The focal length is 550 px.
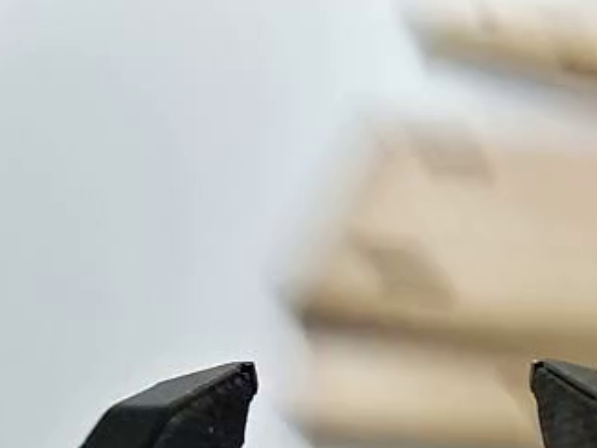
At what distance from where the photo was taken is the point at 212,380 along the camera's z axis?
8.5 cm

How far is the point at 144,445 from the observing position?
6.5 centimetres

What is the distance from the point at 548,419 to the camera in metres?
0.086

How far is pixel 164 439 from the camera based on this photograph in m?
0.066
